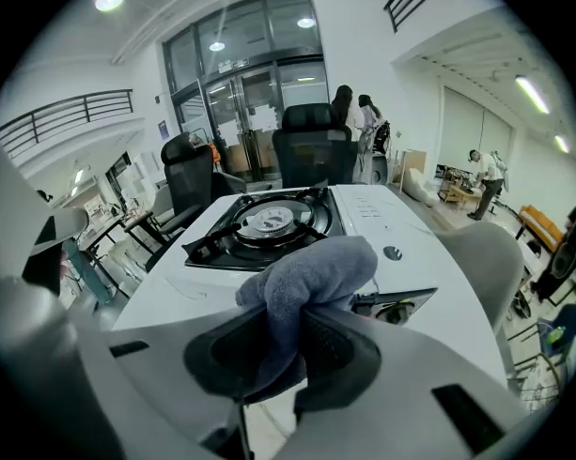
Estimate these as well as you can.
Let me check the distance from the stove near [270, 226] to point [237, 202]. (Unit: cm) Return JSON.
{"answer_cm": 13.3}
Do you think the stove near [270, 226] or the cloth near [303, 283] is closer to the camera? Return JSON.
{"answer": "cloth"}
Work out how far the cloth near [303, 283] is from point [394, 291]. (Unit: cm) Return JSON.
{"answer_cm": 9.0}
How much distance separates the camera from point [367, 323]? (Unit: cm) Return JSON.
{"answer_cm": 6.3}
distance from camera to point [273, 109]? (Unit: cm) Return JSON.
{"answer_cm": 235.8}
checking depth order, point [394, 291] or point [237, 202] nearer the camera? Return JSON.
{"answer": "point [394, 291]"}
